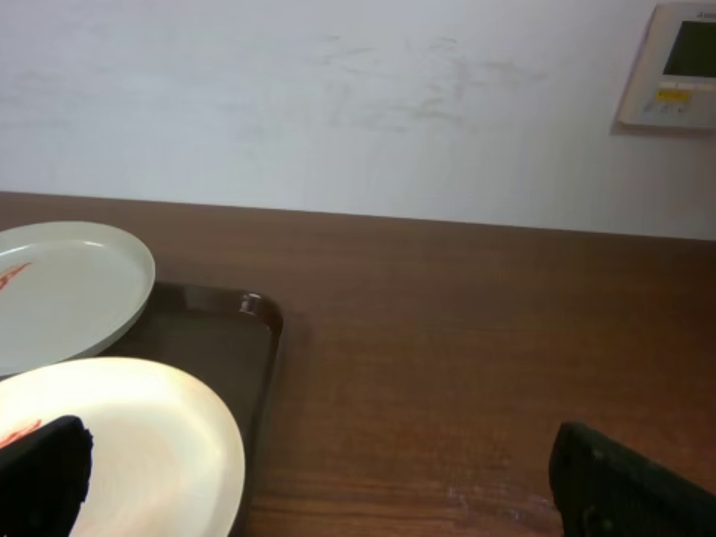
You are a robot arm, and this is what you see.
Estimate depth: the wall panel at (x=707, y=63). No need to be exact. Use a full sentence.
The wall panel at (x=707, y=63) lies at roughly 54 cm from the camera.
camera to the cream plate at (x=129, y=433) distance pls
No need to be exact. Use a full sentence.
The camera is separated from the cream plate at (x=129, y=433) by 28 cm.
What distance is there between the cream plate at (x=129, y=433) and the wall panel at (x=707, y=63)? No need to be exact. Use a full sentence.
The Euclidean distance from the cream plate at (x=129, y=433) to the wall panel at (x=707, y=63) measures 66 cm.
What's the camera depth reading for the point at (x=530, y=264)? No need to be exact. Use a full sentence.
The point at (x=530, y=264) has a depth from the camera of 55 cm.
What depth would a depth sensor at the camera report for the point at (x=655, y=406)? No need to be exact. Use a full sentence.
The distance between the lens and the point at (x=655, y=406) is 37 cm.
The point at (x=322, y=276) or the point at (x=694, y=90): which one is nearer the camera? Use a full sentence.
Of the two, the point at (x=322, y=276) and the point at (x=694, y=90), the one nearest the camera is the point at (x=322, y=276).
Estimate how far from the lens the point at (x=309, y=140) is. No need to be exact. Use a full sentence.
Measured from the camera, the point at (x=309, y=140) is 58 cm away.
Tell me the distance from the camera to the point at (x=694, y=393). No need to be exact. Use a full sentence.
The picture puts the point at (x=694, y=393) at a depth of 39 cm.
